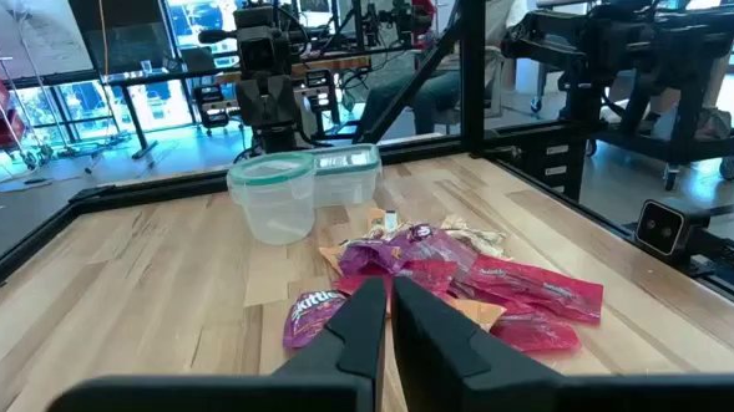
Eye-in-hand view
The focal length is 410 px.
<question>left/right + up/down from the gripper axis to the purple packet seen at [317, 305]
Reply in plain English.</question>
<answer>The alignment correction needed for the purple packet seen at [317, 305] in the gripper frame is 41 mm to the left and 116 mm down.</answer>
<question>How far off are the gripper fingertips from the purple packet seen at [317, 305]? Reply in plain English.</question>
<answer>Measured from the fingertips, the purple packet seen at [317, 305] is 226 mm away.</answer>
